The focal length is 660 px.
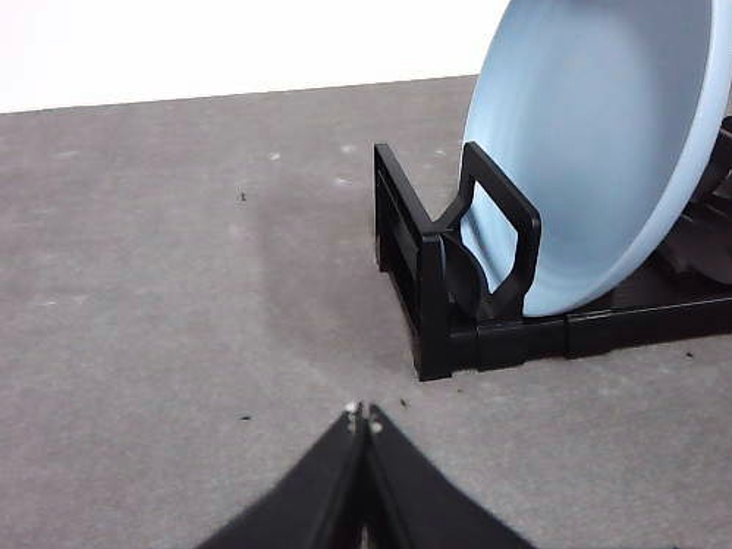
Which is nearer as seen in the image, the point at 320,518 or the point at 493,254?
the point at 320,518

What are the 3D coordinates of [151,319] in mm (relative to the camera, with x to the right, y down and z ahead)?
(-119, 25, 369)

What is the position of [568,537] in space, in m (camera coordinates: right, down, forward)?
(0.074, 0.096, 0.242)

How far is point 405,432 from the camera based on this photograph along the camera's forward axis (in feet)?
0.952

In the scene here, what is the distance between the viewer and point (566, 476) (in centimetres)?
26.6

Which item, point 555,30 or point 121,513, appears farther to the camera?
point 555,30

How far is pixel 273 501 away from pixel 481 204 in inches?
12.80

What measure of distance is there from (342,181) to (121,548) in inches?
13.38

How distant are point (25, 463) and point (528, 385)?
0.736 ft

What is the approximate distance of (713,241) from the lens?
0.376 m

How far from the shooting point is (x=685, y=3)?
0.904 feet

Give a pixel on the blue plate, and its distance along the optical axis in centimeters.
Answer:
(602, 116), 33.1 centimeters

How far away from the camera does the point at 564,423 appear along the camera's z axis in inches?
11.46

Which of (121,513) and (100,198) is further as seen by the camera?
(100,198)

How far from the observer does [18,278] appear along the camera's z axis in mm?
411

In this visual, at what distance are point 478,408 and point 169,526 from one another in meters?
0.140

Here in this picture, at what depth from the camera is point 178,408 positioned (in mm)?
306

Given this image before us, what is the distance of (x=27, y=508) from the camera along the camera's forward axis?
25.9cm
